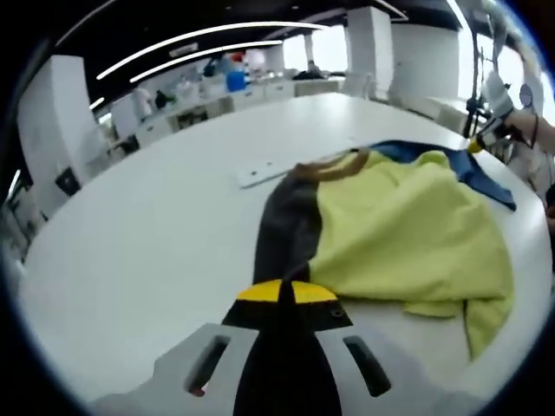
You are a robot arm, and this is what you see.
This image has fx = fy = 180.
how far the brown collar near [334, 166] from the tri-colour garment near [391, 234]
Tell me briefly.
Around 16.4 centimeters.
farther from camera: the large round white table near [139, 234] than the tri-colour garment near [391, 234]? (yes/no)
Yes
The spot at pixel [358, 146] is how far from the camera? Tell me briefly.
It's about 33.2 centimeters away.
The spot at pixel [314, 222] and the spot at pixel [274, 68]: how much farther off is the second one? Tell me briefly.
The spot at pixel [274, 68] is farther by 449.4 centimeters.
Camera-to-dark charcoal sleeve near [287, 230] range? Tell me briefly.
Maybe 17.5 centimeters.
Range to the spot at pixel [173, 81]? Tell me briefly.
About 394.6 centimeters from the camera.
